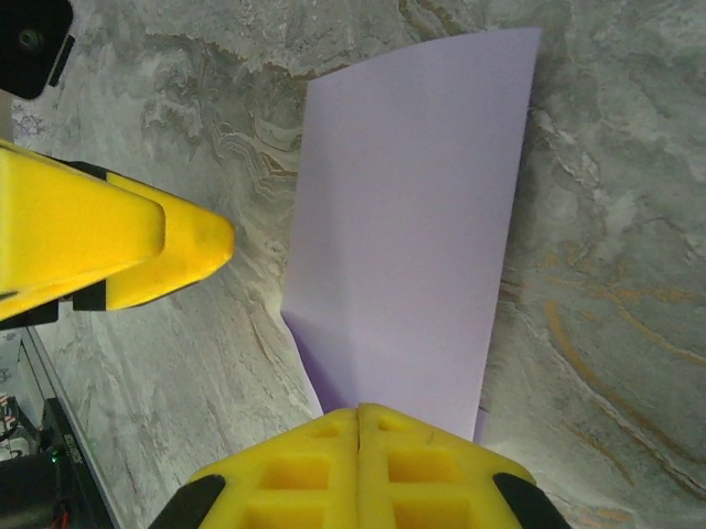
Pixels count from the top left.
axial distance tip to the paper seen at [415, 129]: 3.0 inches
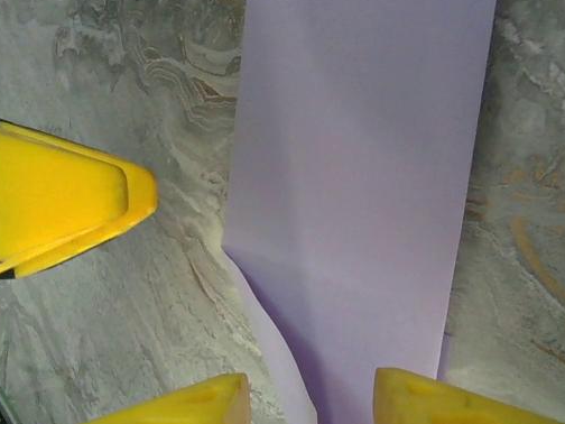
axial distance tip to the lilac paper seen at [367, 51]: 3.1 inches
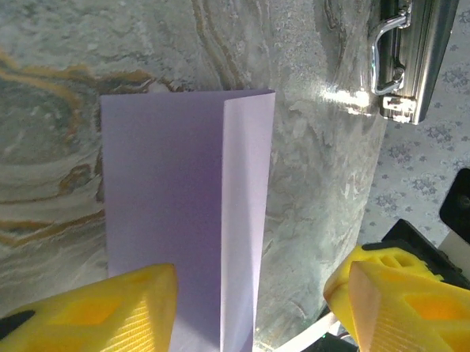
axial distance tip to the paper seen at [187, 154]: 0.3 inches
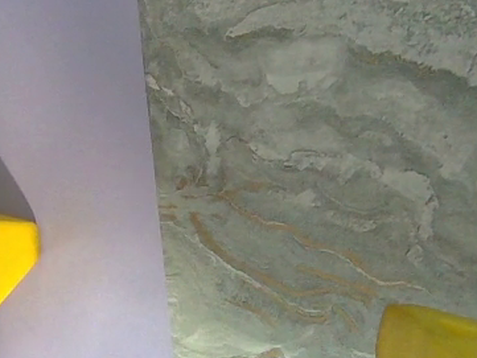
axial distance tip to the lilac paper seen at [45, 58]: 5.6 inches
